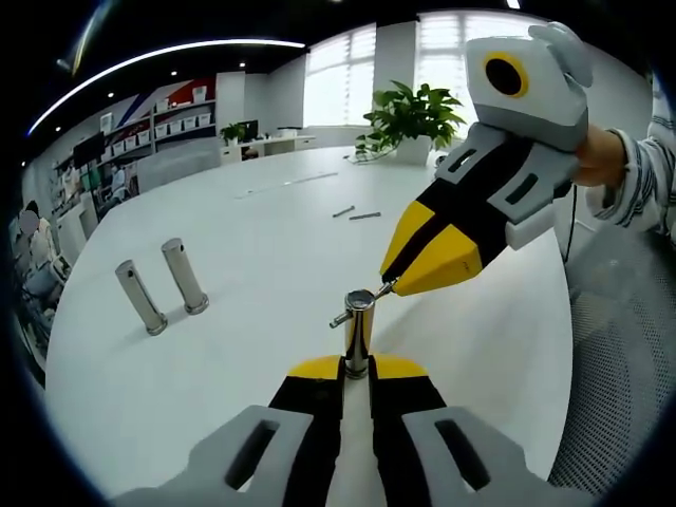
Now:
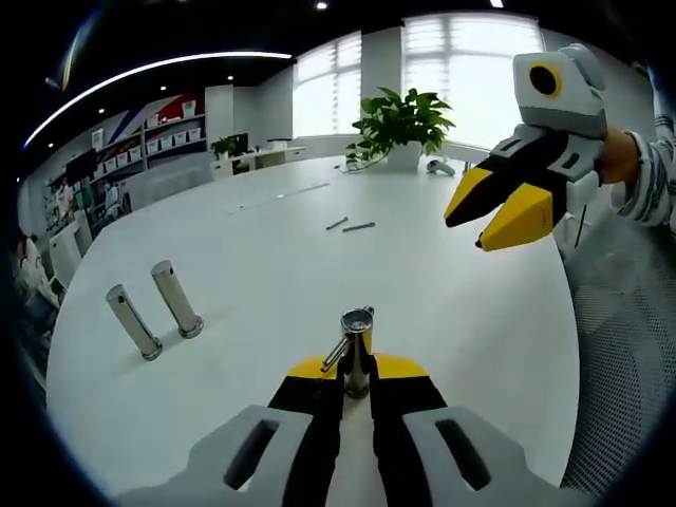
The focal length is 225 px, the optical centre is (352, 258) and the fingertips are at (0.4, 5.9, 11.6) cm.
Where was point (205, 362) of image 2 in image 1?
[208, 339]
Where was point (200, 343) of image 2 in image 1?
[205, 320]
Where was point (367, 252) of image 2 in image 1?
[371, 241]
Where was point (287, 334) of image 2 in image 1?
[290, 315]
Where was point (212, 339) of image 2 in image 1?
[217, 317]
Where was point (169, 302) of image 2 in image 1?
[177, 278]
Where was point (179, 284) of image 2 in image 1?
[188, 261]
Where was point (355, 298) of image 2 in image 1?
[357, 284]
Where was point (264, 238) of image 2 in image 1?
[271, 222]
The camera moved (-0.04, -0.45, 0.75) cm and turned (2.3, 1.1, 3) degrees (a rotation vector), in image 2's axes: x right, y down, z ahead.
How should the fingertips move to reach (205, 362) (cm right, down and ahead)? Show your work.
Match in image 1: (208, 339)
Lens distortion: too large to triangulate
Depth ≈ 12.7 cm
Right of the camera ≈ -11.0 cm
Down from the camera ≈ 7.8 cm
From the fingertips = (right, down, depth) − fingertips = (-11.0, 7.8, 12.7) − (0.4, 5.9, 11.6) = (-11.4, 1.9, 1.1) cm
If I closed now, would that point be between the fingertips? no
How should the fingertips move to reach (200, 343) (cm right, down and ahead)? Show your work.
Match in image 1: (205, 320)
Lens distortion: too large to triangulate
Depth ≈ 14.1 cm
Right of the camera ≈ -12.4 cm
Down from the camera ≈ 6.9 cm
From the fingertips = (right, down, depth) − fingertips = (-12.4, 6.9, 14.1) − (0.4, 5.9, 11.6) = (-12.8, 1.0, 2.5) cm
If I closed now, would that point be between the fingertips? no
